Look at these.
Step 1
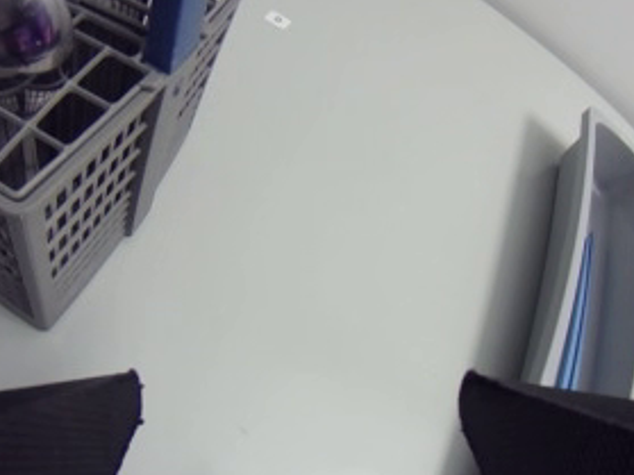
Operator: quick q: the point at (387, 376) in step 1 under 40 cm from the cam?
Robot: Yes
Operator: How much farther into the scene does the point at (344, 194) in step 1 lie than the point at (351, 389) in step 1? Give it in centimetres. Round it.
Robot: About 6 cm
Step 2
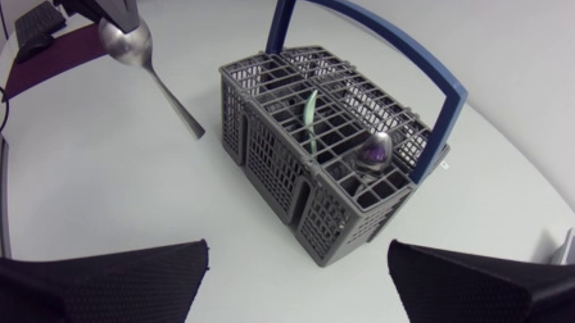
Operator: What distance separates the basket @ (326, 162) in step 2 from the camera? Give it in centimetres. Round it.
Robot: About 25 cm
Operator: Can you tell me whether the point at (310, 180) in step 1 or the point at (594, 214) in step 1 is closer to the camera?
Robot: The point at (310, 180) in step 1
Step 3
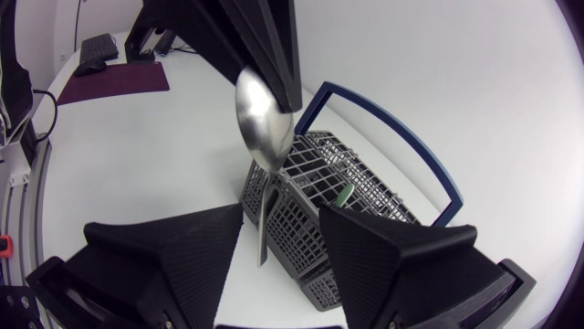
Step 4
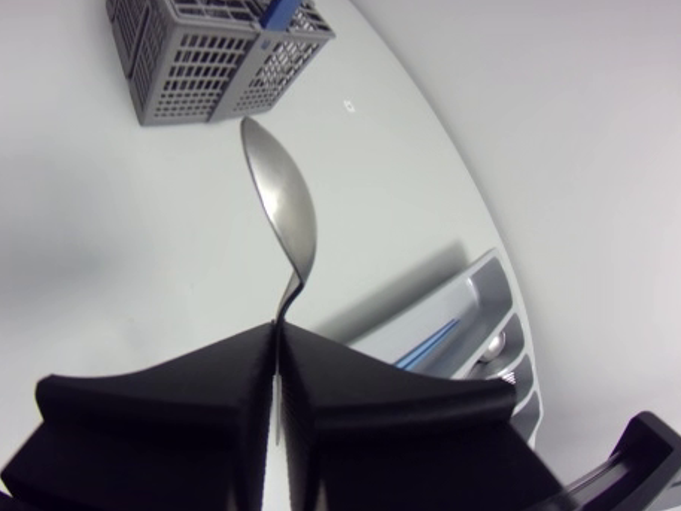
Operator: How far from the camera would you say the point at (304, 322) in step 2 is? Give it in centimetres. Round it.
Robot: About 25 cm
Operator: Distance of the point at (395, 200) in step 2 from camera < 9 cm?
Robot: No
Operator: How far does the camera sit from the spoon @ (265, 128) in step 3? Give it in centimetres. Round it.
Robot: About 7 cm
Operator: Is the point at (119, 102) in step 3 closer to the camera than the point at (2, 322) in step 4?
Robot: No
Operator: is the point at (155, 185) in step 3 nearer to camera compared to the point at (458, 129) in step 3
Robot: Yes
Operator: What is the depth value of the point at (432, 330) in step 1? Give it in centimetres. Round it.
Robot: About 30 cm
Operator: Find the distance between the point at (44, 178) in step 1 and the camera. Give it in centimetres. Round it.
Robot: About 12 cm
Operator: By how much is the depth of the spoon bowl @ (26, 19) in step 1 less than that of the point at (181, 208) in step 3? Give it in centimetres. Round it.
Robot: 15 cm
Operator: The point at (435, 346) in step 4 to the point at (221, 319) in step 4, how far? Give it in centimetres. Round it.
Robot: About 25 cm
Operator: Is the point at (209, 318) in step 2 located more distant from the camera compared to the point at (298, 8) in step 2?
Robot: No
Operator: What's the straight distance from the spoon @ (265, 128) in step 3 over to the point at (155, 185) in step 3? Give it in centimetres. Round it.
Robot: About 29 cm
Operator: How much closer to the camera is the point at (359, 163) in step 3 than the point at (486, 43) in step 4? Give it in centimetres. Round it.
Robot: 20 cm
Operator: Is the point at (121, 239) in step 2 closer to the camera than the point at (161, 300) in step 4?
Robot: No
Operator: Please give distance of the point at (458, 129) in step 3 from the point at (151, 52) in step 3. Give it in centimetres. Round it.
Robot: About 71 cm
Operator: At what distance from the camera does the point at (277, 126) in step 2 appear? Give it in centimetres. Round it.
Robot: About 25 cm
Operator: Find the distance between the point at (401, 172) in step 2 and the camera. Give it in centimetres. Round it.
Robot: About 23 cm
